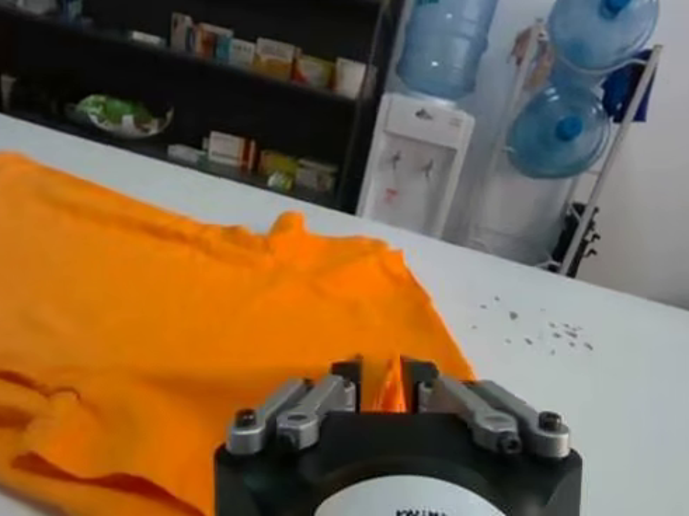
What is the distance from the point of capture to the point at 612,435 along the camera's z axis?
1.000ft

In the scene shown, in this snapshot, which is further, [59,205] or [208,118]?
[208,118]

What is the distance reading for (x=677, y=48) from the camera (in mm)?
1510

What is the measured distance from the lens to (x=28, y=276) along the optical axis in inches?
13.24

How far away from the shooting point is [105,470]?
0.213 meters

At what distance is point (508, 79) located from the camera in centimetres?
163.3

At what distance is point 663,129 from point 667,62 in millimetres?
227

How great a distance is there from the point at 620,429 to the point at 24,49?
251.0 centimetres

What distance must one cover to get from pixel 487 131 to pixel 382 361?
1.577 m

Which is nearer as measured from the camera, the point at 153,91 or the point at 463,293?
the point at 463,293

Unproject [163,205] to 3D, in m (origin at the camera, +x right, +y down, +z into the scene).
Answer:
(-0.195, -0.057, 0.501)

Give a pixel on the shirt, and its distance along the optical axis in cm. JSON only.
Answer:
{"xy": [118, 295], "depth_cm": 33.9}

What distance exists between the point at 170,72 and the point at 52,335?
1.878 meters

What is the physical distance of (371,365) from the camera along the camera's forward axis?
0.325m

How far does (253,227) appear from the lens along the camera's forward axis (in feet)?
1.627

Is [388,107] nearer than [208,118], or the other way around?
[388,107]

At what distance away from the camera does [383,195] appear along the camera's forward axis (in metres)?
1.556

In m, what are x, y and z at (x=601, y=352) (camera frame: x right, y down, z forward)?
(0.232, 0.085, 0.404)
